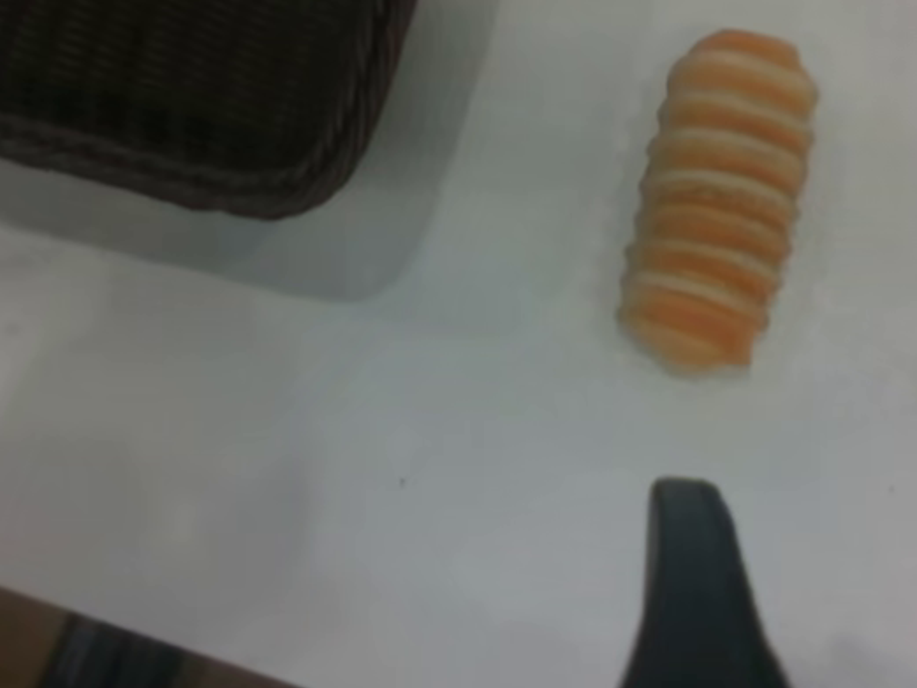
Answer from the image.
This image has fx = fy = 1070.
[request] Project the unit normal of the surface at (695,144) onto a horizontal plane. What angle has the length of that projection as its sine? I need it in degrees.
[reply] 15 degrees.
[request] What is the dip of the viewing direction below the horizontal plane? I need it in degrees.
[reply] 71 degrees.
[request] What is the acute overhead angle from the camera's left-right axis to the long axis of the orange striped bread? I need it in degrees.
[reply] 74 degrees.
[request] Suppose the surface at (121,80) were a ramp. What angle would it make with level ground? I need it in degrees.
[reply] 1 degree.
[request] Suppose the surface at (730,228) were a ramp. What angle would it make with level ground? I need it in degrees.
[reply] 8 degrees.
